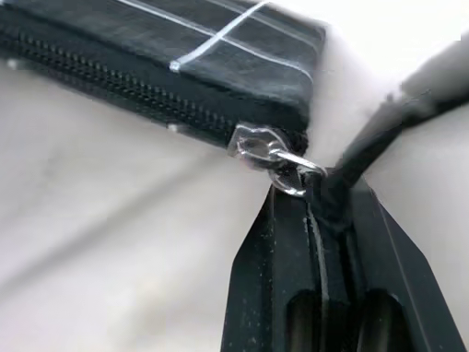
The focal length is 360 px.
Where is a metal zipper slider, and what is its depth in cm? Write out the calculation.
Location: (258, 146)
Edge pixels: (235, 131), (302, 177)
Size in pixels = √((302 - 235)² + (177 - 131)²) = 81 px
Actual size ≈ 1.9 cm
Distance from the camera = focal length × actual size / size in pixels = 360 × 1.9 / 81 = 8.4 cm
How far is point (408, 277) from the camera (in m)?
0.060
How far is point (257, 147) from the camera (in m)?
0.083
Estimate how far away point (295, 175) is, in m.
0.078
